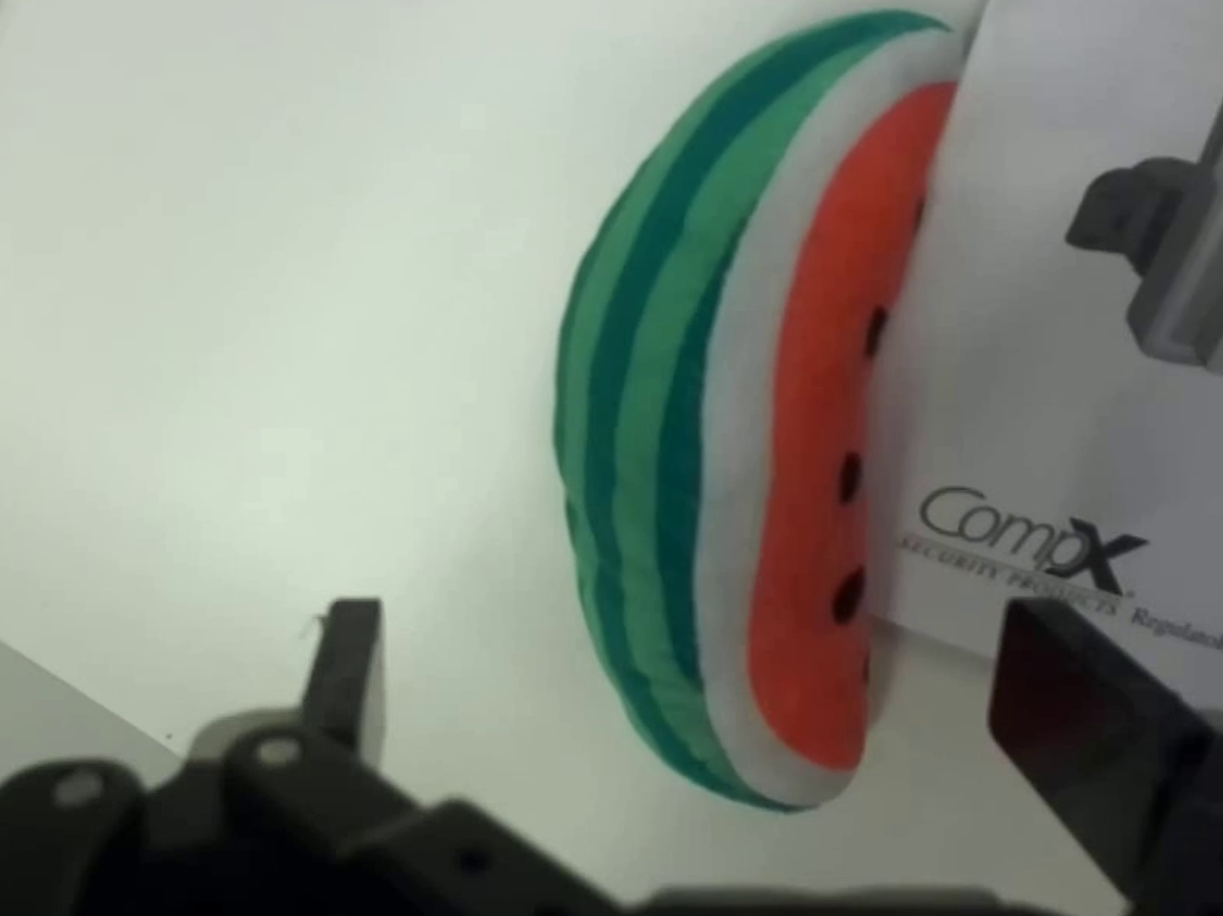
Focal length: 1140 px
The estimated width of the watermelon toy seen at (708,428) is 1.8 inches.
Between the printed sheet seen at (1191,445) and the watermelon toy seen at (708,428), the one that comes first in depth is the watermelon toy.
